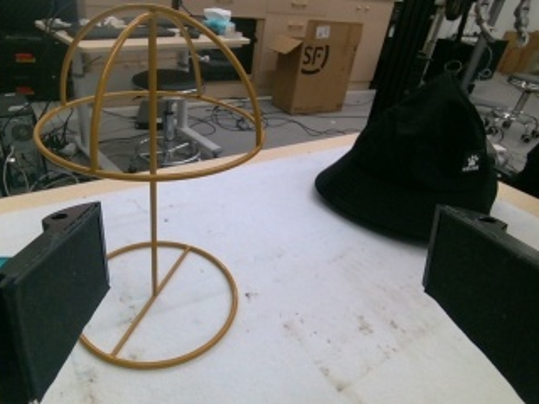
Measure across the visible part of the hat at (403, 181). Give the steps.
Real size ≈ 19.7 cm
Opposite edges: (348, 217), (483, 131)
Size in pixels = √((483 − 348)² + (217 − 131)²) = 160 px
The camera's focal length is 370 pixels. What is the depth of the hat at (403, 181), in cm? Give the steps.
Depth = focal length × real size / size in pixels = 370 × 19.7 / 160 = 45.6 cm
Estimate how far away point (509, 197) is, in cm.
60.9
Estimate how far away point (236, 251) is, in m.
0.431
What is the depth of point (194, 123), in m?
2.504
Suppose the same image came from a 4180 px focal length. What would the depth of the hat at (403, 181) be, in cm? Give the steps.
Depth = focal length × real size / size in pixels = 4180 × 19.7 / 160 = 514.7 cm
